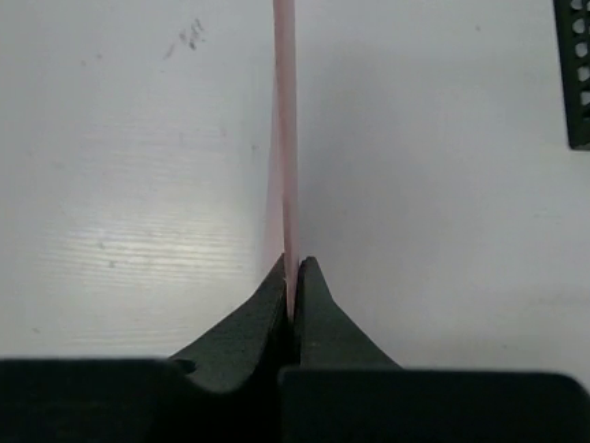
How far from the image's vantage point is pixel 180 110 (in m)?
0.410

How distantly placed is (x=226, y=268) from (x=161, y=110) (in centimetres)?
13.0

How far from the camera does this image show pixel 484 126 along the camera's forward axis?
0.438 meters

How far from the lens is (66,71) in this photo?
0.405 metres

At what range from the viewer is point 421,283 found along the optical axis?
1.354 ft

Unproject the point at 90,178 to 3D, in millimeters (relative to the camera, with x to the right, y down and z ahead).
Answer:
(-149, -32, 396)

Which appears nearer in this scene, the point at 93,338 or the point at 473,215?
the point at 93,338

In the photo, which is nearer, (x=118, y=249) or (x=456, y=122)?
(x=118, y=249)

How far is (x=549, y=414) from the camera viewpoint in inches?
1.25

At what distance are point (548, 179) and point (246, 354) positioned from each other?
1.386 feet

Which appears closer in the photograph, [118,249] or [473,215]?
[118,249]

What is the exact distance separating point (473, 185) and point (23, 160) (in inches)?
13.54

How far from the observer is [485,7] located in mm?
454

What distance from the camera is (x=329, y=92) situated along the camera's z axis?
42.6 centimetres

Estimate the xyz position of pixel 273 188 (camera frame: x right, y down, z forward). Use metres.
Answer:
(-0.016, -0.026, 0.410)

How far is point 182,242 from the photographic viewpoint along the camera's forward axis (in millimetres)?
397

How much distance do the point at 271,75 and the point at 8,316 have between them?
0.845 ft
